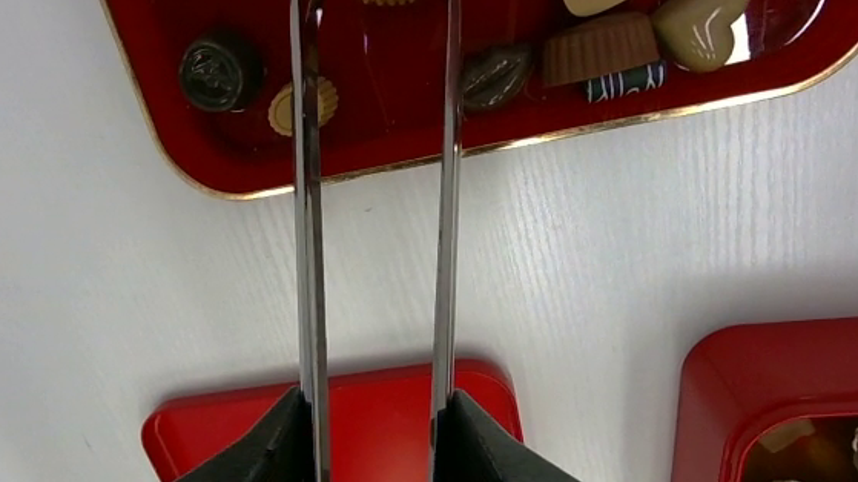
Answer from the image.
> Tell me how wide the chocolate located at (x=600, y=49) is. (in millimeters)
18 mm.
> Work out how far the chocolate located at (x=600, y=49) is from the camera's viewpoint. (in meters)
0.184 m.
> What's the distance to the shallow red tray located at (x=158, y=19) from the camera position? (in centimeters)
21.2 cm.
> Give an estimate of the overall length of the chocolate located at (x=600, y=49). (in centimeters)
3.5 cm.
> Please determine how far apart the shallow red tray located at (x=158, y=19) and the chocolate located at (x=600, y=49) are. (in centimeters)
15.2 cm.
